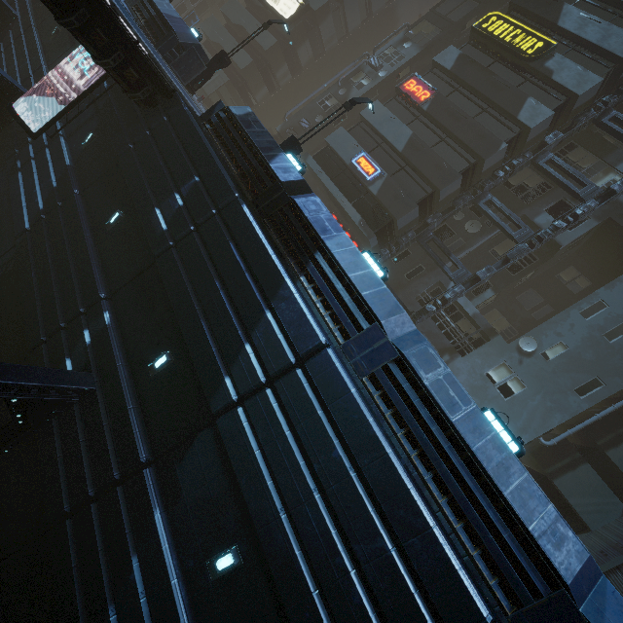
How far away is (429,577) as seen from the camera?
19.2 feet

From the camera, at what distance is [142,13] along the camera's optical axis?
17.5 metres

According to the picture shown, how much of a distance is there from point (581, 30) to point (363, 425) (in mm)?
27125

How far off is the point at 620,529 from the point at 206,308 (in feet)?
68.9

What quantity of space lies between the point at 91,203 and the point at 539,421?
77.8ft

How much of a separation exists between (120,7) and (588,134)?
25.8 metres

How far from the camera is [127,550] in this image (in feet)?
26.0

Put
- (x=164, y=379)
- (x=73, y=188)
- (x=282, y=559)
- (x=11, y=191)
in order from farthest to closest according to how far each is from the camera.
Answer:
(x=11, y=191) > (x=73, y=188) > (x=164, y=379) > (x=282, y=559)

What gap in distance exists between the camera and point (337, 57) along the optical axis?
34.8 metres

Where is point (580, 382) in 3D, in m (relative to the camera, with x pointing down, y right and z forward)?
(3.66, 13.97, 16.17)

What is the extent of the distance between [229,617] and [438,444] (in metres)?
6.05

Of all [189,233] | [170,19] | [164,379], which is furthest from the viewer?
[170,19]

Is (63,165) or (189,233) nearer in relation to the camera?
(189,233)

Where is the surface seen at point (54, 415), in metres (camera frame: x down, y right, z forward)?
(3.25, -8.04, 9.77)

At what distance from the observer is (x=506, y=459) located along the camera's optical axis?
6734 mm

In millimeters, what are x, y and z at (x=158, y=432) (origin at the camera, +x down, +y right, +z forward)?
(3453, -4368, 8875)

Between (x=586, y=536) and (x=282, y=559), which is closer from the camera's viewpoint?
(x=282, y=559)

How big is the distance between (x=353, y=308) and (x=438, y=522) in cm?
507

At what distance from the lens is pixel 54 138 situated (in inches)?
603

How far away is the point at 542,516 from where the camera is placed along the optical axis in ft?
20.4

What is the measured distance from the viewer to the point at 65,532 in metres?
8.63

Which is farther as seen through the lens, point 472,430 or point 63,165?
point 63,165

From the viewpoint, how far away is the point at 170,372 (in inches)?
368
